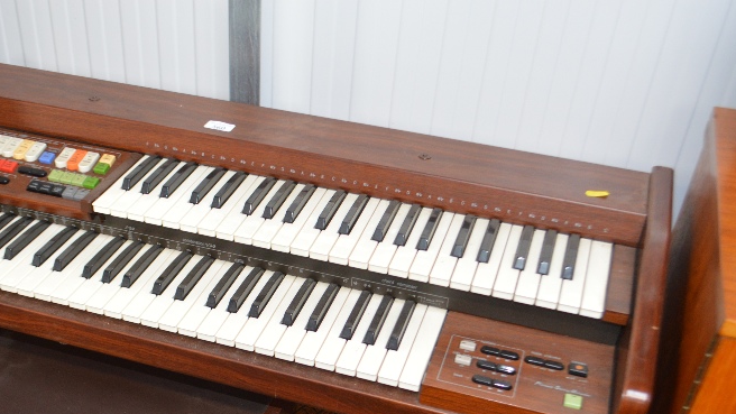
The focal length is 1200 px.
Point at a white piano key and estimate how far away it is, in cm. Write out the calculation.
Position in the image: (422, 349)
Edges: (407, 389), (438, 309)
Apparent size = sqrt((438 - 407)^2 + (389 - 309)^2) = 86 px
Real size: about 10.3 cm
Depth = focal length * real size / apparent size = 1200 * 10.3 / 86 = 143.7 cm
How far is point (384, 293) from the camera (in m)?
1.525
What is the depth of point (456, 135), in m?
1.689
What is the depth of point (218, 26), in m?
1.714
